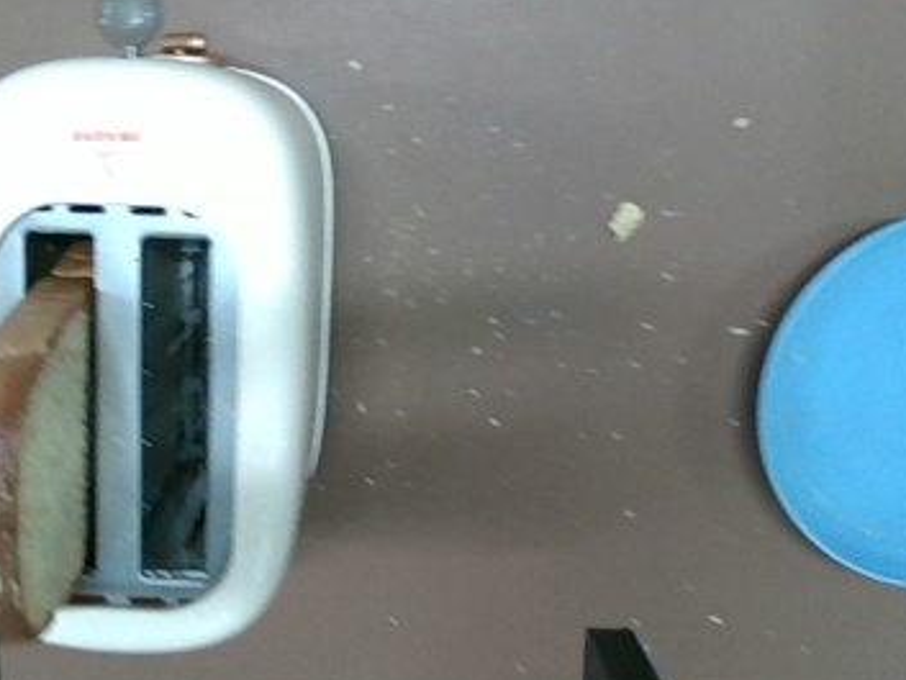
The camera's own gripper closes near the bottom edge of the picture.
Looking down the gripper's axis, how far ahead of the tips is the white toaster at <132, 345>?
Roughly 19.9 centimeters.
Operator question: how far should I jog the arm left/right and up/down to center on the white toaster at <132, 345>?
7.2 centimeters left, 2.0 centimeters up.
